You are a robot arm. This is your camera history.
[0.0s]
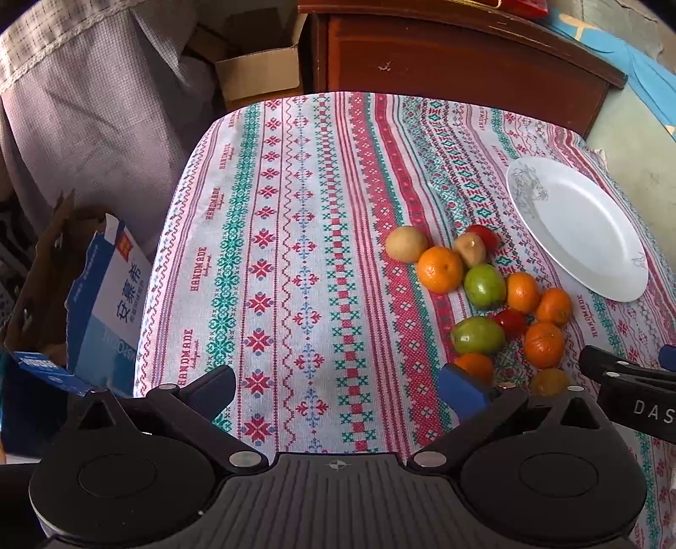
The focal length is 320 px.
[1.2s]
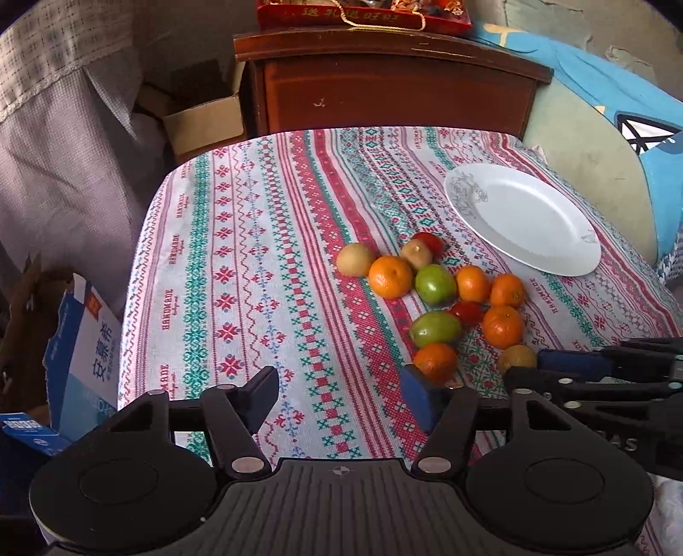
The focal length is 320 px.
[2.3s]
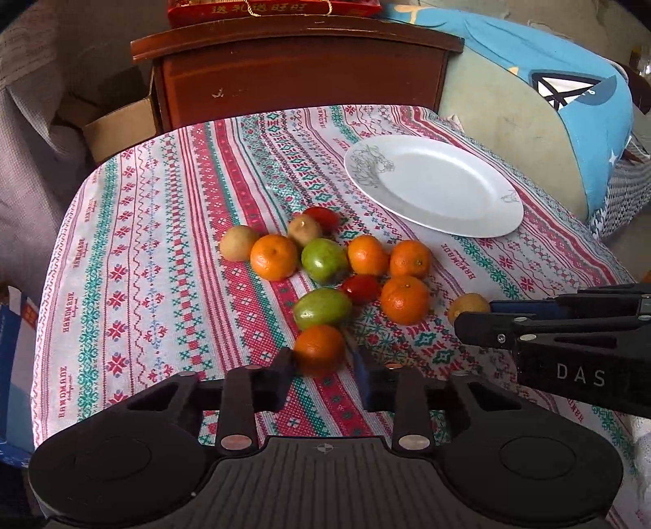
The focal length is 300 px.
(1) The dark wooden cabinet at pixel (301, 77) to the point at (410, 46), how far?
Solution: about 7.3 inches
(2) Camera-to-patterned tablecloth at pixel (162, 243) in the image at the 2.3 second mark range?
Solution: about 9.0 inches
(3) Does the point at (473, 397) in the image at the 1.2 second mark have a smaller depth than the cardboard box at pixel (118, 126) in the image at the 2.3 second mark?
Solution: yes
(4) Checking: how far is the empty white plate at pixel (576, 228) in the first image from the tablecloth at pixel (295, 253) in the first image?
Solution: about 11.4 inches
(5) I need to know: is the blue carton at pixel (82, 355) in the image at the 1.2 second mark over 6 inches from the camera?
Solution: yes
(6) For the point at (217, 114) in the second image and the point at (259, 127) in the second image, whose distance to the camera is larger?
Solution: the point at (217, 114) in the second image
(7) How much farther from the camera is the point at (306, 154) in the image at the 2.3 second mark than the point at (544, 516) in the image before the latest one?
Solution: 11.4 inches
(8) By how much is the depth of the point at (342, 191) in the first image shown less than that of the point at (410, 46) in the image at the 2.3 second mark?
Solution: 3.1 inches
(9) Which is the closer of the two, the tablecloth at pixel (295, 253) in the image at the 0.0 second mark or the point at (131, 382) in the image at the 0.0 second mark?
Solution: the tablecloth at pixel (295, 253) in the image at the 0.0 second mark
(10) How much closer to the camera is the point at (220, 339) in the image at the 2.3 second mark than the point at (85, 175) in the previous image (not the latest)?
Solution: 5.2 inches
